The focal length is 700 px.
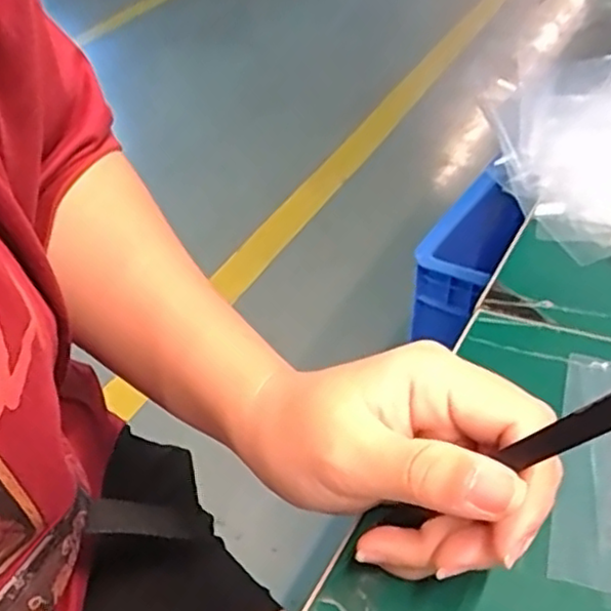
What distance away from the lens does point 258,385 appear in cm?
25.1

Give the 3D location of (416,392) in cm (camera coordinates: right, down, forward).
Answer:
(3.2, 2.7, 20.9)

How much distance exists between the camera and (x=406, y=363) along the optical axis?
217mm

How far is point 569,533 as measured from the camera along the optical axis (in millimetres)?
239

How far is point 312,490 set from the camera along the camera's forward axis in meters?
0.214

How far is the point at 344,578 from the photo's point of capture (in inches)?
8.97

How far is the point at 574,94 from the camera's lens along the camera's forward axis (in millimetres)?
488

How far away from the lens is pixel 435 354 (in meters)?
0.217

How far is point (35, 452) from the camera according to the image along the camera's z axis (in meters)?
0.199

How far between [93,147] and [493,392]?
20.7 centimetres

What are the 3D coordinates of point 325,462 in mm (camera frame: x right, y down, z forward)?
(6, 48, 206)

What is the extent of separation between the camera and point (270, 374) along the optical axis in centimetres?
25.6

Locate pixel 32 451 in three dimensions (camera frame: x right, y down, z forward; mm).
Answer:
(-82, 44, 198)
